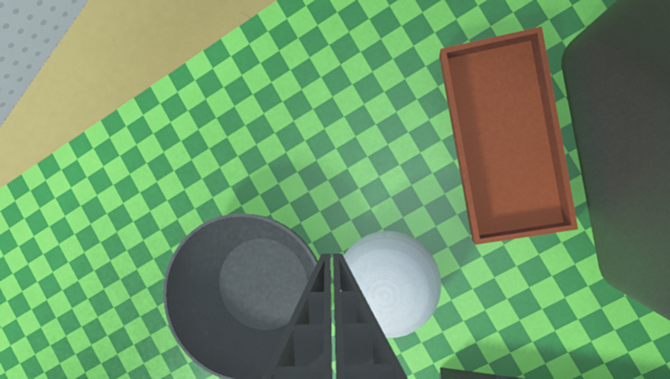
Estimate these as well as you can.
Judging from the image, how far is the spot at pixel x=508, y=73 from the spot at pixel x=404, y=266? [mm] 127 mm
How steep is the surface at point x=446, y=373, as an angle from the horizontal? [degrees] 90 degrees
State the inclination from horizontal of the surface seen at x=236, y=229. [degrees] 59 degrees
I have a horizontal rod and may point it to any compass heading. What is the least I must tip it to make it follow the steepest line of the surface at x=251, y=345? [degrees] 55 degrees
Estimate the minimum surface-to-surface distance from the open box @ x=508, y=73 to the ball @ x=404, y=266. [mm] 24 mm
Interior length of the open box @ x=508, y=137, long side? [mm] 103 mm
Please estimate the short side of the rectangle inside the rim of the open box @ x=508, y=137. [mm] 48 mm
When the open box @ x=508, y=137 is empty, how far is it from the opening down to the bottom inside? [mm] 15 mm
